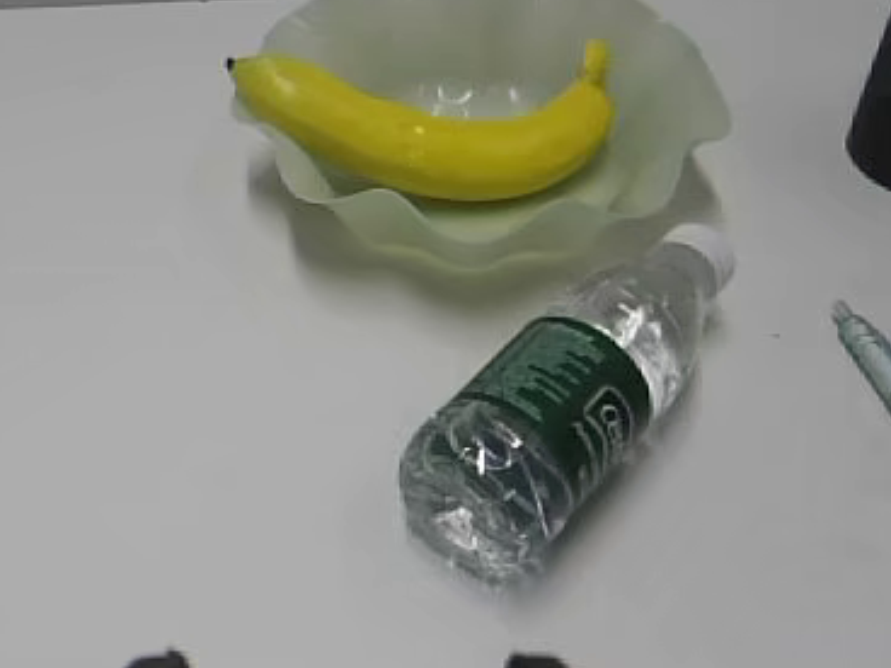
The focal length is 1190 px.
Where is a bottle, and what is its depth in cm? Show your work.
Pixel: (548, 417)
Endpoints: (514, 341), (637, 440)
Span in the image = sqrt((637 - 514)^2 + (440 - 341)^2) = 158 px
Real span: about 5.5 cm
Distance from the camera = focal length * real span / span in the image = 1190 * 5.5 / 158 = 41.4 cm
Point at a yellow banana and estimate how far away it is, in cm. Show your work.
Pixel: (468, 160)
Endpoints: (282, 130), (611, 118)
Span in the image = sqrt((611 - 282)^2 + (130 - 118)^2) = 329 px
Real span: about 15.4 cm
Distance from the camera = focal length * real span / span in the image = 1190 * 15.4 / 329 = 55.7 cm
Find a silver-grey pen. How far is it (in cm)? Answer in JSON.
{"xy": [860, 337], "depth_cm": 48.8}
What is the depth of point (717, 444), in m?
0.459
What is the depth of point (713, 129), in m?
0.513
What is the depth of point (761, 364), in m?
0.487
